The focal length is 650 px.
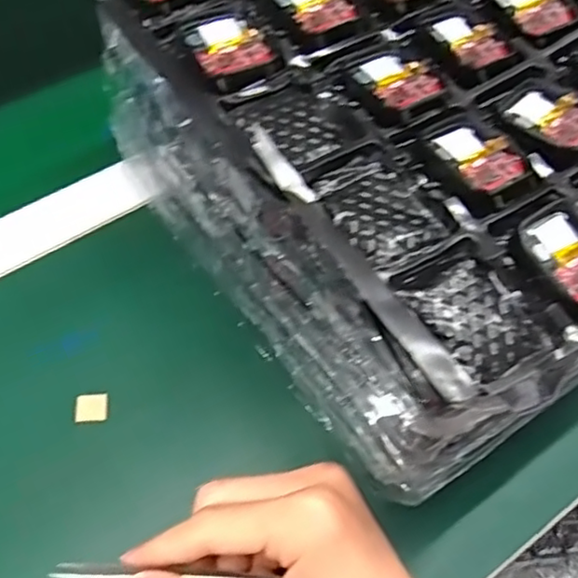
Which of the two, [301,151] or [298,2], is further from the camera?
[298,2]

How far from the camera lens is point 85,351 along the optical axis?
0.397m

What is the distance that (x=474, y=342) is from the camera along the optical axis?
9.22 inches

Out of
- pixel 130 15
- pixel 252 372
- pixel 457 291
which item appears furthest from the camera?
pixel 252 372

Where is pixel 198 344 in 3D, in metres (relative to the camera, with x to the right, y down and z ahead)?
(-0.055, 0.034, 0.388)

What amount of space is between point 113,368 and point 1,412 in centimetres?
7.1

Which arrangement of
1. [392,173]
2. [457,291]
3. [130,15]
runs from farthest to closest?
[130,15] → [392,173] → [457,291]

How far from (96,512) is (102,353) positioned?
3.78 inches

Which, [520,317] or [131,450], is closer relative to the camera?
[520,317]

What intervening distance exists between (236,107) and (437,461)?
18.1 cm

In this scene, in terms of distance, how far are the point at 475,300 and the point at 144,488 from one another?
9.58 inches

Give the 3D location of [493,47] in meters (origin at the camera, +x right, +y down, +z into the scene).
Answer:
(0.098, -0.115, 0.320)

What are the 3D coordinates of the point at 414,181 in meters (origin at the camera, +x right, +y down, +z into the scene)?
(0.052, -0.045, 0.275)

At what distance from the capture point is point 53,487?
0.384 meters

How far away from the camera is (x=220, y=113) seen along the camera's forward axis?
284mm

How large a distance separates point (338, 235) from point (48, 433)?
0.243m

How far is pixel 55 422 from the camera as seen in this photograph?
391 mm

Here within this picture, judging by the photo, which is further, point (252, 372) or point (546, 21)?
point (252, 372)

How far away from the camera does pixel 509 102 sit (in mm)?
299

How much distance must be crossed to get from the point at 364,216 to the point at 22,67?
867 mm

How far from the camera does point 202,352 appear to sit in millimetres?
387

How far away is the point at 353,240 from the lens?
25.2cm

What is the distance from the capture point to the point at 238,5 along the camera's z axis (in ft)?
1.064
